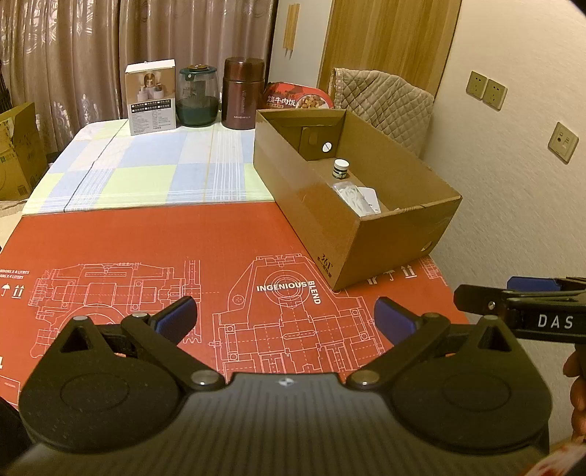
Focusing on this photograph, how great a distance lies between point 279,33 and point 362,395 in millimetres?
1490

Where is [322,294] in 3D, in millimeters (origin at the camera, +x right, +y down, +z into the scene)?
(49, 84, 360)

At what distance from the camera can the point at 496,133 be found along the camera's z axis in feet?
2.13

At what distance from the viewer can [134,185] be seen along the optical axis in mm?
481

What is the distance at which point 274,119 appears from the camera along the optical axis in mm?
511

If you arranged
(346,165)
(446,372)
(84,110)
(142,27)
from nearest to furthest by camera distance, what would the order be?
(446,372)
(346,165)
(142,27)
(84,110)

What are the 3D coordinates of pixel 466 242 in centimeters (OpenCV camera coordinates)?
(65.7, 3.8, 84.1)

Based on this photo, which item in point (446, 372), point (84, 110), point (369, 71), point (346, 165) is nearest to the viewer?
point (446, 372)

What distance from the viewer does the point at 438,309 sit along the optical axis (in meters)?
0.35

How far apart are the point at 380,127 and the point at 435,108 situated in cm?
30.4

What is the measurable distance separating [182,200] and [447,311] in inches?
18.99

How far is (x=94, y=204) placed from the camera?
1.393ft

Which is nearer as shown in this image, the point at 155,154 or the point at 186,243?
the point at 186,243

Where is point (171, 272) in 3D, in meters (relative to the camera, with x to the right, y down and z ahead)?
(-0.158, 0.055, 0.353)

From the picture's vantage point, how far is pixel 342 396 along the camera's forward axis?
0.05 m

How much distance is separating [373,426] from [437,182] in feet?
1.42

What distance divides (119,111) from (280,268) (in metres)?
1.58

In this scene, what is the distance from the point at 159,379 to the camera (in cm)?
5.4

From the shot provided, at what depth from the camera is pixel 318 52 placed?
0.74 meters

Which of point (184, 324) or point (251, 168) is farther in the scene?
point (251, 168)

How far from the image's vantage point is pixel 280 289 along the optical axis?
0.36 m

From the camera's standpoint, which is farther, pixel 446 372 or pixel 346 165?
pixel 346 165

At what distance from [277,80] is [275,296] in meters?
1.25
